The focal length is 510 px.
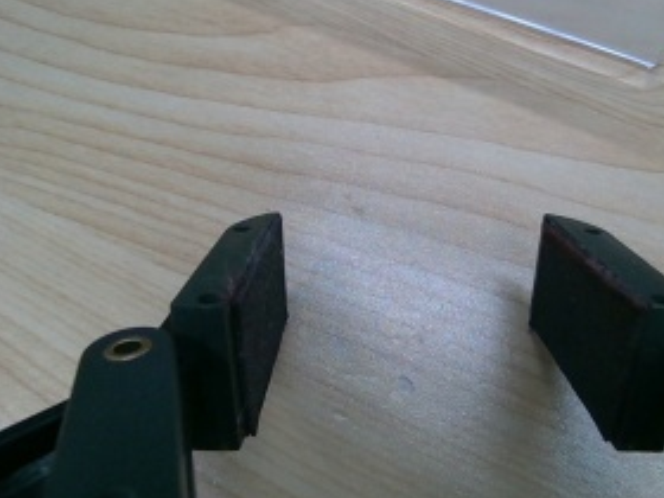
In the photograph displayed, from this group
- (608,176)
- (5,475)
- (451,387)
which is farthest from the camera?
(608,176)

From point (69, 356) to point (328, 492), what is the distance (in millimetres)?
58

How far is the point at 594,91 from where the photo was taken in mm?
133

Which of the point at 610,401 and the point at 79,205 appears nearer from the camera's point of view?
the point at 610,401

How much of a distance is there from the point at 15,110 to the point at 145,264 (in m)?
0.06

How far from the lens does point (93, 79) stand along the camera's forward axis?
144 mm

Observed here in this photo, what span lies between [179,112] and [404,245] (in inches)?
2.76

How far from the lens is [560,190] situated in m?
0.12

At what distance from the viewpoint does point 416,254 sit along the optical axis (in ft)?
0.37

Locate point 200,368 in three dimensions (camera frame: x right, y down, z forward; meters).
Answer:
(-0.017, 0.016, 0.069)

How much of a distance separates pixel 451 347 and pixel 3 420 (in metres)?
0.09

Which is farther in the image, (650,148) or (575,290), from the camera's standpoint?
(650,148)

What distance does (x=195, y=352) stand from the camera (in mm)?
68

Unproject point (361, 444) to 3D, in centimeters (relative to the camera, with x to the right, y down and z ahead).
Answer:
(0.6, 3.6, 9.5)

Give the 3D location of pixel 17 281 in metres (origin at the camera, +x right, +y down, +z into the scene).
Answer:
(-0.068, 0.007, 0.115)

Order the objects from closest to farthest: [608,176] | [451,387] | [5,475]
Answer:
[5,475] < [451,387] < [608,176]

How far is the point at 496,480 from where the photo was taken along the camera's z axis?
0.297 ft

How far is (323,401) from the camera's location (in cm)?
9.9

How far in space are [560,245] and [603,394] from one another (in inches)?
0.93

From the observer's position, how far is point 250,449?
96 millimetres

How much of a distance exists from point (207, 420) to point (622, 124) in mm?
122

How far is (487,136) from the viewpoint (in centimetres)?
12.8

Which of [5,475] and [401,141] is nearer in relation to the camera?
[5,475]
